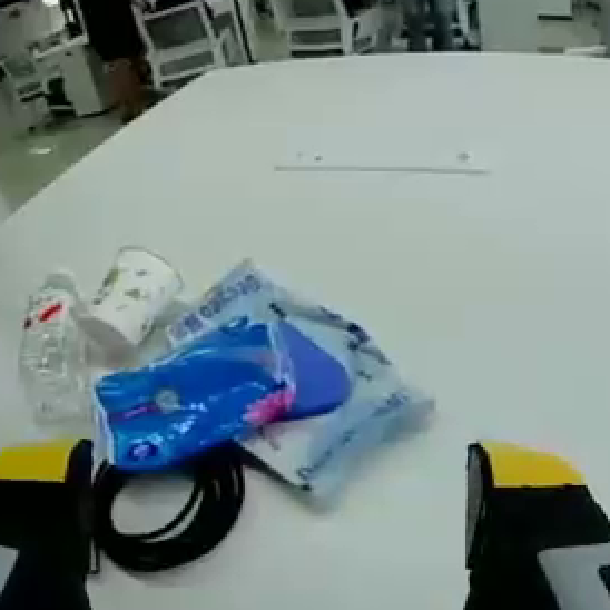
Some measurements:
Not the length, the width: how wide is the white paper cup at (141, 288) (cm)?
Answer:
A grasp on the white paper cup at (141, 288) requires a jaw opening of about 5.7 cm.
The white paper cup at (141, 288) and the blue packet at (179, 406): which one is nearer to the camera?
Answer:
The nearer to the camera, of the white paper cup at (141, 288) and the blue packet at (179, 406), is the blue packet.
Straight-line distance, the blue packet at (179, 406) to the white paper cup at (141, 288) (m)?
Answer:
From the blue packet at (179, 406) to the white paper cup at (141, 288) it is 0.128 m.
